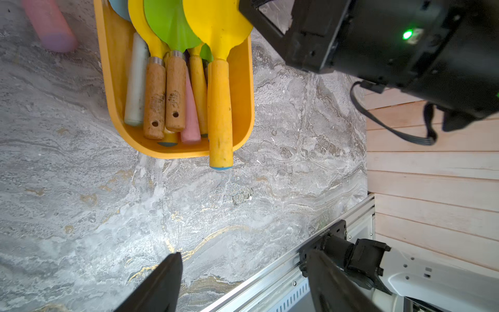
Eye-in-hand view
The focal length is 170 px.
Would you say the pink handle at 54,33 is left or right of the gripper? For the pink handle at 54,33, it's left.
Along the approach direction, how far is the pink handle at 54,33 past the fingertips? A rough figure will do. Around 0.12 m to go.
Relative to the claw's center line in the wrist camera, how far up or down is the pink handle at 54,33? A rough figure will do. Just 0.11 m up.
